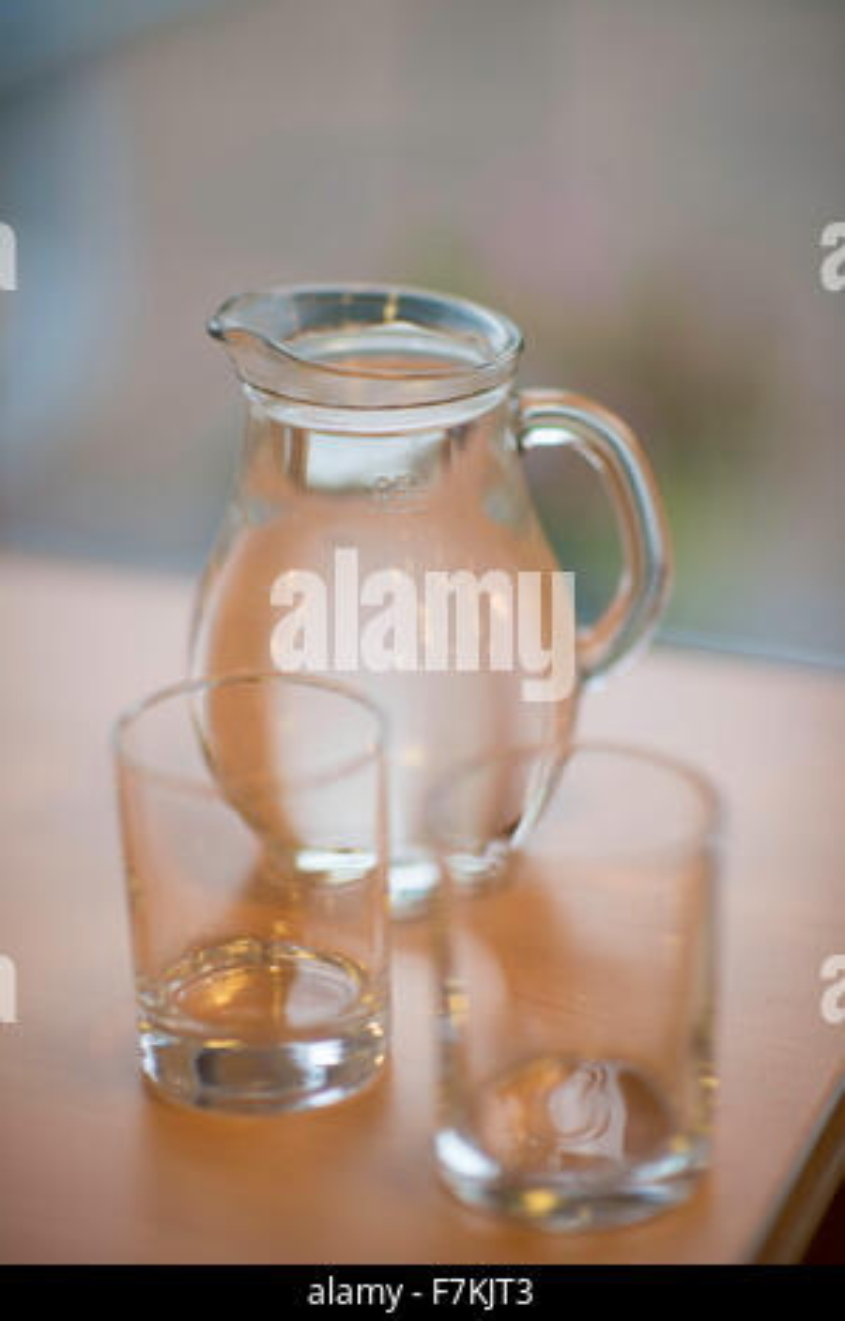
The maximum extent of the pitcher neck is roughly 75 mm.
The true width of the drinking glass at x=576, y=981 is 69 mm.
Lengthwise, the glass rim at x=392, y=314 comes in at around 92 mm.
